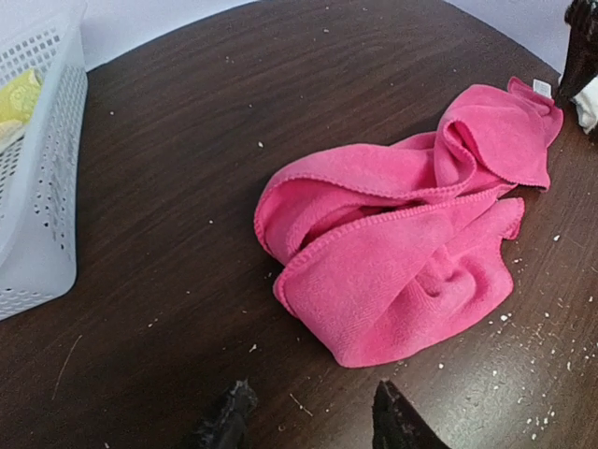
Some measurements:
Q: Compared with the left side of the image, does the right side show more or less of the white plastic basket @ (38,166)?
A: less
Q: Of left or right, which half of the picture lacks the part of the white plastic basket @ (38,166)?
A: right
